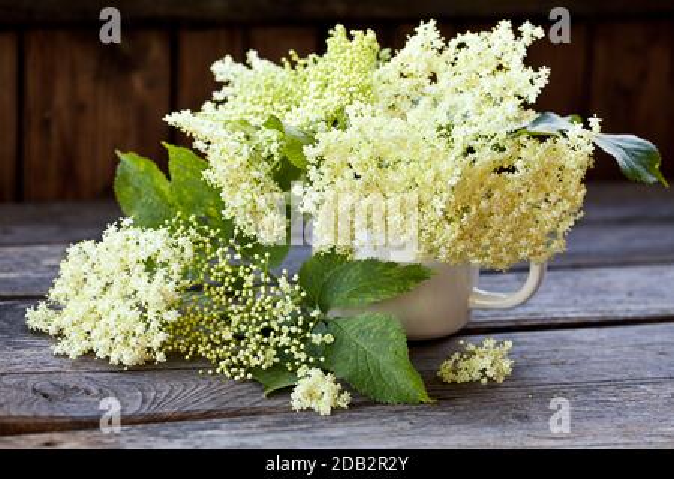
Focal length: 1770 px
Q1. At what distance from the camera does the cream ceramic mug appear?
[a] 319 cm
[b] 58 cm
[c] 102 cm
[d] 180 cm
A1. [c] 102 cm

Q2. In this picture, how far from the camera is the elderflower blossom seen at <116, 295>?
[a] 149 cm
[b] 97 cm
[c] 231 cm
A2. [b] 97 cm

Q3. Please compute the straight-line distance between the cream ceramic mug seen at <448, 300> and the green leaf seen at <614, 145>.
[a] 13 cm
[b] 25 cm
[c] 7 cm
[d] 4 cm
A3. [a] 13 cm

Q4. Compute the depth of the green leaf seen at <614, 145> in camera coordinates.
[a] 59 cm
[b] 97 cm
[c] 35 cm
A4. [b] 97 cm

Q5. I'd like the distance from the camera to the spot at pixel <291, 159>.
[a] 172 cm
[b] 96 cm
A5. [b] 96 cm

